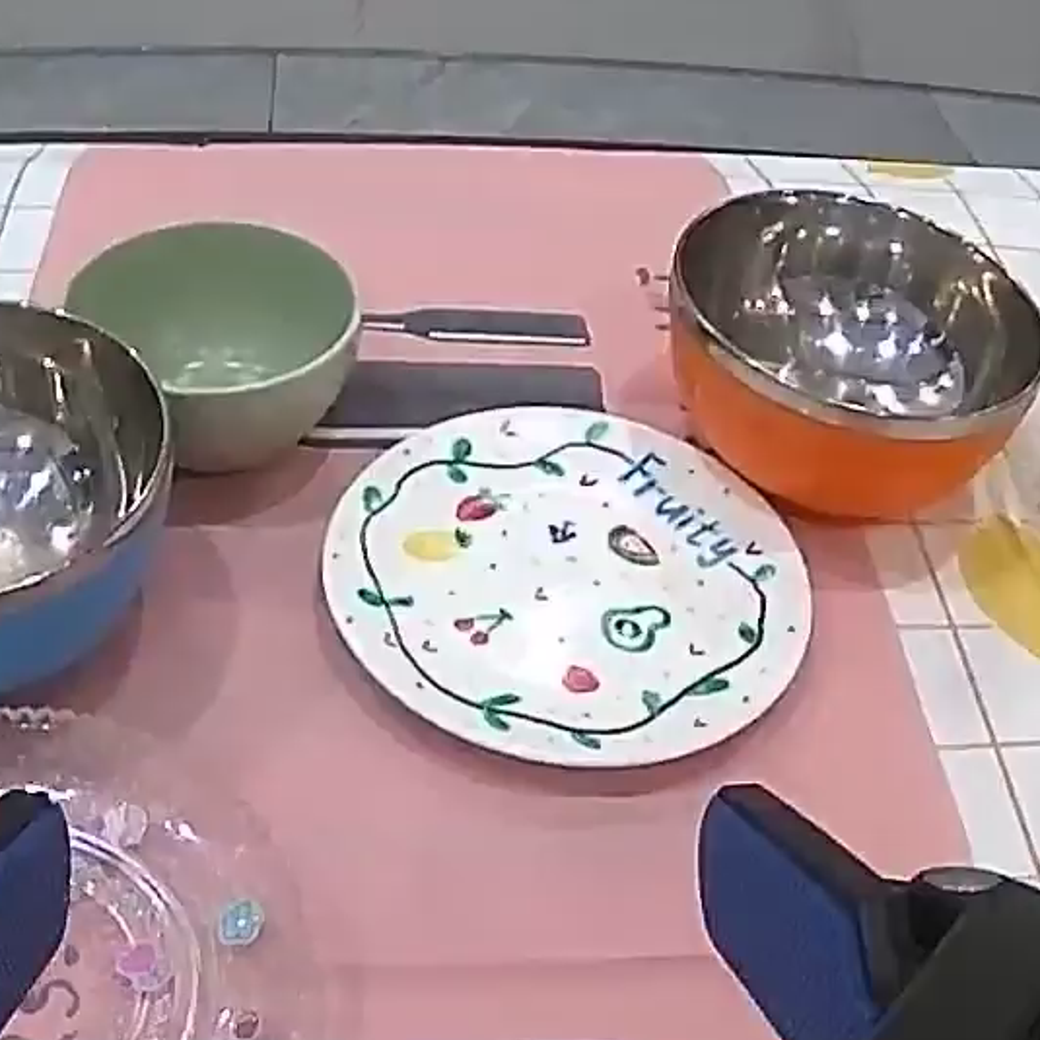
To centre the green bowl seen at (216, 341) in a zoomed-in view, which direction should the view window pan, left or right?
left
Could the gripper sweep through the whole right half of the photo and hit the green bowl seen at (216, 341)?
no
